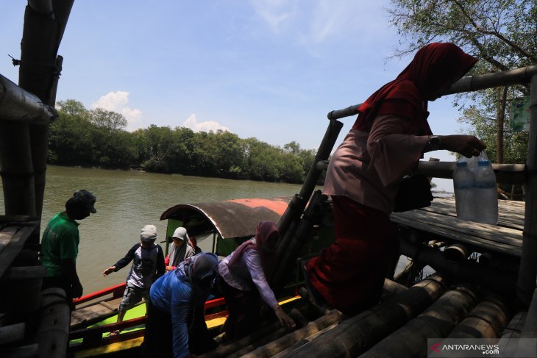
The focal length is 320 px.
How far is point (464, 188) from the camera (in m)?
1.596
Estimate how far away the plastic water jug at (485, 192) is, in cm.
156.0
